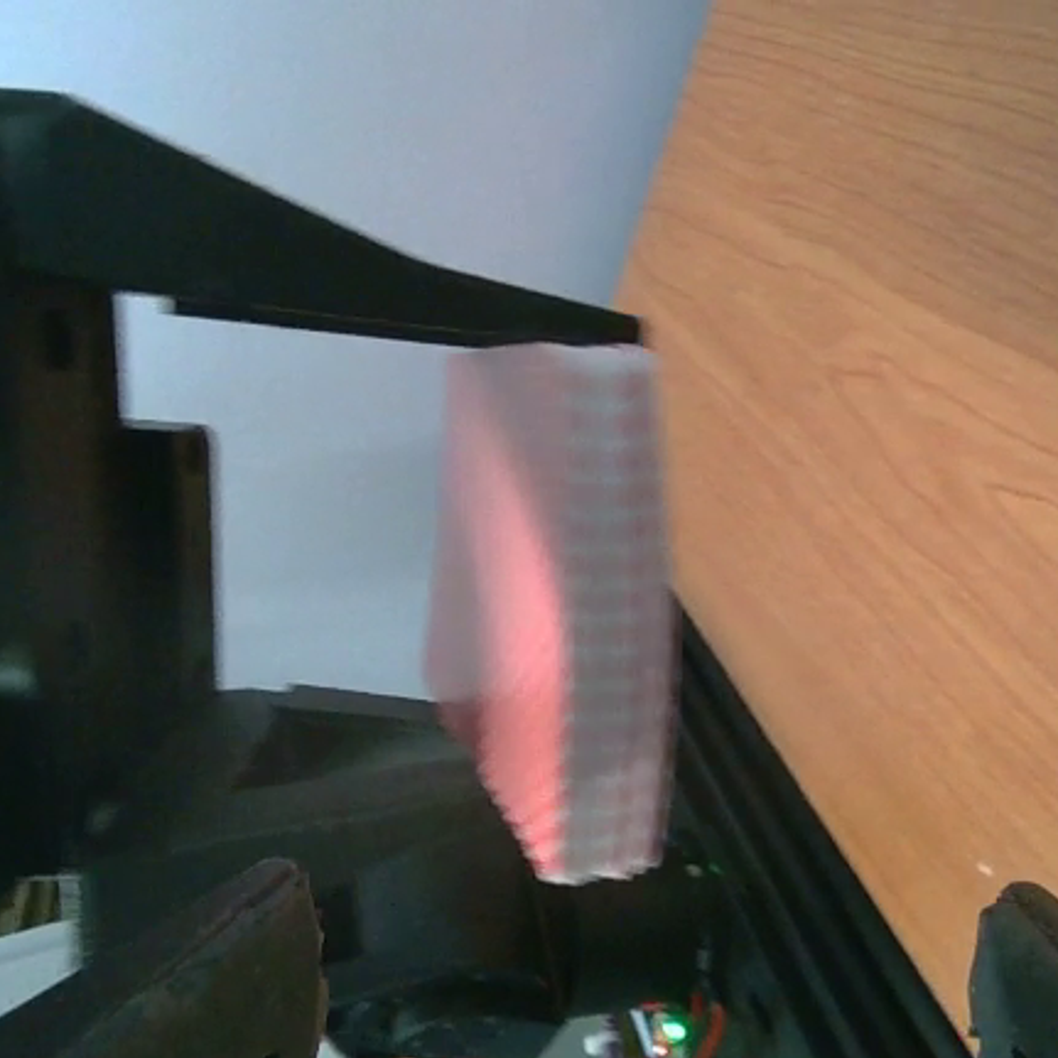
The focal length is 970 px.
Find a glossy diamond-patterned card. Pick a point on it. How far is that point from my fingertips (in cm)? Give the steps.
Where the fingertips would meet: pixel (654, 928), depth ≈ 9.5 cm
Glossy diamond-patterned card: pixel (553, 612), depth ≈ 10.9 cm
Forward = object depth − fingertip depth = 10.9 − 9.5 = 1.4 cm
Right of the fingertips ≈ -1.1 cm
Down from the fingertips ≈ -3.1 cm
Distance = √(forward² + right² + down²) = √(1.4² + (-1.1)² + (-3.1)²) = 3.6 cm
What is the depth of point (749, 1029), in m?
0.33
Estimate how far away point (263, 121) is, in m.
0.44
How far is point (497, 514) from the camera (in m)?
0.13
